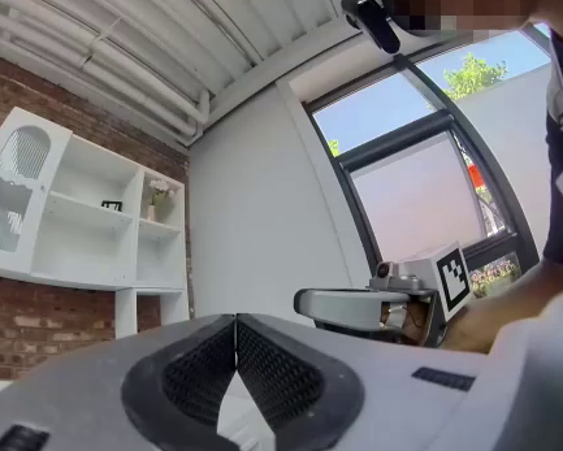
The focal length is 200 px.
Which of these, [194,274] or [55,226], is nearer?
[55,226]

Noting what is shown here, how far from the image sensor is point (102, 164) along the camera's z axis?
0.763 meters

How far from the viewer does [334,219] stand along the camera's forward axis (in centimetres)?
105.1

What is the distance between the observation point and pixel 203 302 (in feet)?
4.272

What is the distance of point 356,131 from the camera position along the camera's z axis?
4.760ft

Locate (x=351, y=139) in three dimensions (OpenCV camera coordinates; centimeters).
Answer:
(56.0, -64.7, 145.6)

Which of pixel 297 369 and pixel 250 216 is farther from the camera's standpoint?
pixel 250 216

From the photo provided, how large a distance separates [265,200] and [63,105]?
159.9 centimetres

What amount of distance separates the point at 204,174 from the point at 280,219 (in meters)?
0.872

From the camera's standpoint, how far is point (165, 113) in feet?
3.980

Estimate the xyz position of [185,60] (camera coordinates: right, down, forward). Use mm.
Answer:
(-735, -1399, 1201)

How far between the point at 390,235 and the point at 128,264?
1.484 metres

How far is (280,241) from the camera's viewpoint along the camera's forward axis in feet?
3.839

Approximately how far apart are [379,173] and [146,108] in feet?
5.997

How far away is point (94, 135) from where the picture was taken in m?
0.898

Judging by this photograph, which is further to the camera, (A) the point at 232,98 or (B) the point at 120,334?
(A) the point at 232,98

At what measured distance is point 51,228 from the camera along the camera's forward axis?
540mm

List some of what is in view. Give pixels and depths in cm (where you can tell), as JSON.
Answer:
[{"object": "large dark-framed window", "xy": [408, 160]}, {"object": "arched door", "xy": [12, 190]}, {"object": "shelf", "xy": [66, 221], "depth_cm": 61.4}]
